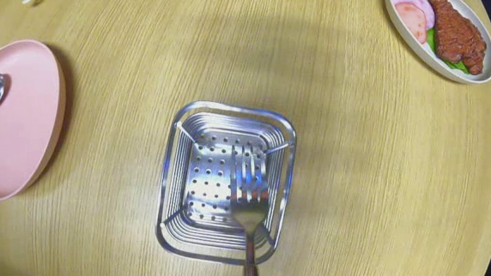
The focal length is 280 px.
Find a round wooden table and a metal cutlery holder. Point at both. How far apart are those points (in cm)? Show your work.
Round wooden table: at (384, 199), depth ≈ 27.7 cm
Metal cutlery holder: at (178, 199), depth ≈ 25.9 cm
Difference in the image plane ≈ 21.0 cm
Depth difference = 27.7 - 25.9 = 1.8 cm
Total distance = √(difference in the image plane² + depth difference²) = √(21.0² + 1.8²) = 21.1 cm
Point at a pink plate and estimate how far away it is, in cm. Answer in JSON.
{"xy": [27, 114], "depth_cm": 24.2}
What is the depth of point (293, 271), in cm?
27.6
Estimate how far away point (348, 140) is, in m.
0.272
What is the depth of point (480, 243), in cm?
29.0
